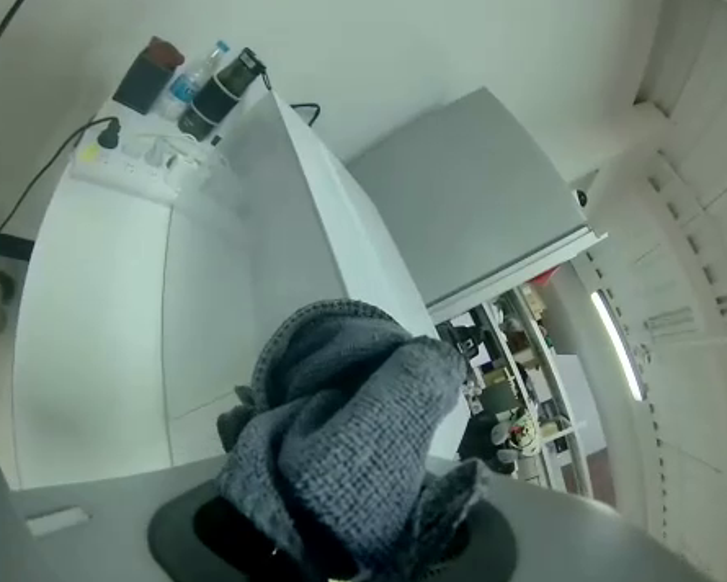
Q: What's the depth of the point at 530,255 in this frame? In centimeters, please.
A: 58.2 centimeters or so.
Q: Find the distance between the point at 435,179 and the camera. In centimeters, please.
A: 69.8 centimeters, roughly.
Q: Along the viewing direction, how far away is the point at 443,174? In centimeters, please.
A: The point at 443,174 sits about 69.1 centimeters away.
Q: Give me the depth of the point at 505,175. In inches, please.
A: Looks like 24.7 inches.
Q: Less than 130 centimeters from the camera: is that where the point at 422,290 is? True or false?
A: true
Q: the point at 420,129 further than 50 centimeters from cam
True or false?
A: true
